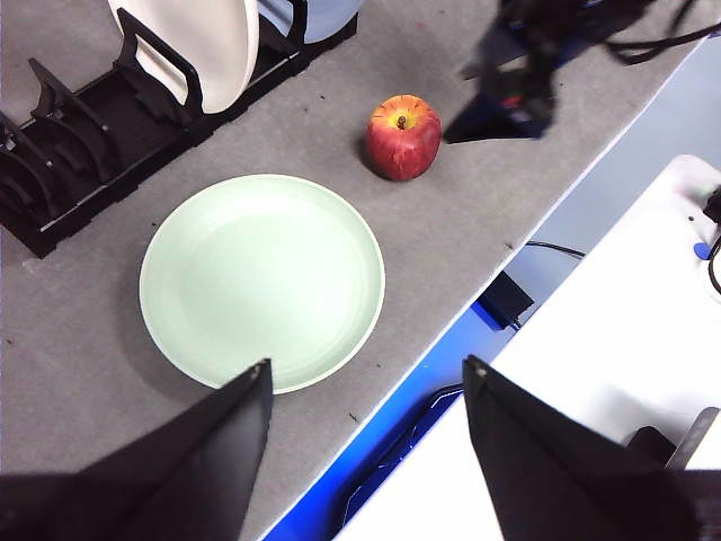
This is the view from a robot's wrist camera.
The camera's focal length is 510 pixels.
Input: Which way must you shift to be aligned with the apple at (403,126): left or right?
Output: right
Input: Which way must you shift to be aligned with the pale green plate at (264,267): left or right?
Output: left
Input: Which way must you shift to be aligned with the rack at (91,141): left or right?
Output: left
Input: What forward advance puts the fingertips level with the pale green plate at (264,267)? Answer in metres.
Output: 0.310 metres
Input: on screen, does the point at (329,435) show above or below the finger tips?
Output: below
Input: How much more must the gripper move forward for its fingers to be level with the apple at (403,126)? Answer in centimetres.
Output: 37.2 centimetres
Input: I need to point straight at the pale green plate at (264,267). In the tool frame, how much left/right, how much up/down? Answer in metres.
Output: left 0.093 metres / down 0.084 metres
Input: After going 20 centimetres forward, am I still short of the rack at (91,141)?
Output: yep
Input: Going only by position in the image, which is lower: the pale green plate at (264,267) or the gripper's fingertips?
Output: the gripper's fingertips
